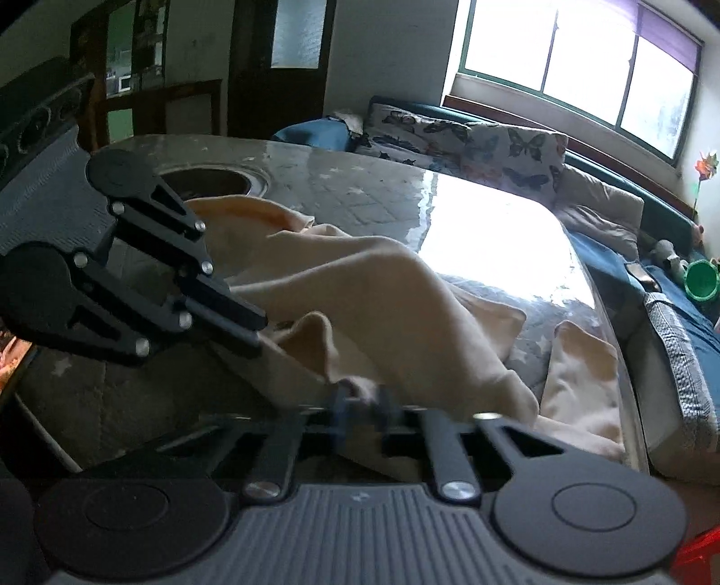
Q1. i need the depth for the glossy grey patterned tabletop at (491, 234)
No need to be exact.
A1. 0.42 m

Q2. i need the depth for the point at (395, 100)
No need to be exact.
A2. 1.76 m

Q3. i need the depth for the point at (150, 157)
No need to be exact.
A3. 0.57 m

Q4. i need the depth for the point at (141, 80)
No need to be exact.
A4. 1.78 m

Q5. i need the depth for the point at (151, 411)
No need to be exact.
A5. 0.17 m

